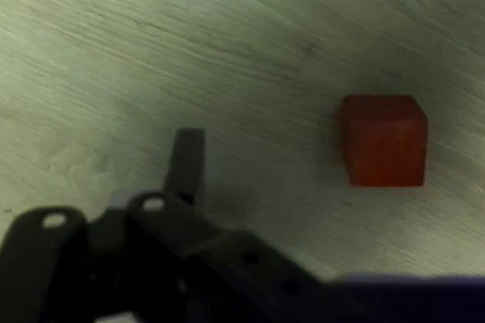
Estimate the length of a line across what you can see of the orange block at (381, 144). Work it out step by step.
True size ≈ 5.3 cm
Edge pixels: (381, 94), (381, 187)
Size in pixels = 187 − 94 = 93 px
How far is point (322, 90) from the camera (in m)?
0.325
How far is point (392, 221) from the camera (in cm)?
34.8
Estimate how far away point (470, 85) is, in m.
0.318
